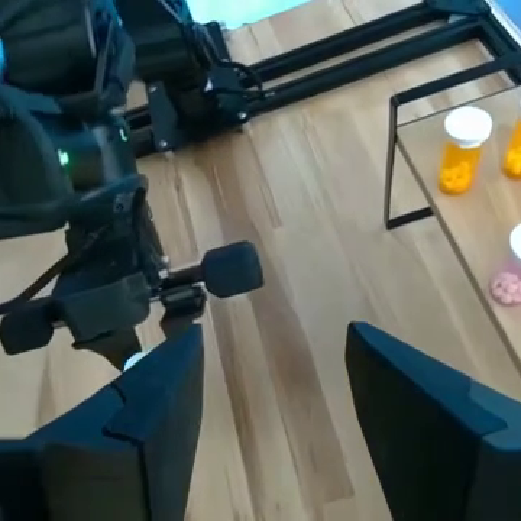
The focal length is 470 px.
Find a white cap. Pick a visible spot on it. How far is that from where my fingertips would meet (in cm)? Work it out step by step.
Where the fingertips would meet: at (283, 340), depth ≈ 10.9 cm
White cap: at (468, 122), depth ≈ 28.3 cm
Ahead = object depth − fingertip depth = 28.3 − 10.9 = 17.4 cm
Right of the fingertips ≈ 12.9 cm
Down from the fingertips ≈ -10.2 cm
Distance = √(ahead² + right² + down²) = √(17.4² + 12.9² + (-10.2)²) = 23.9 cm
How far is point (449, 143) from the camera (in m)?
0.29
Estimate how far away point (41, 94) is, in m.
0.24
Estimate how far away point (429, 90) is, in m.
0.34
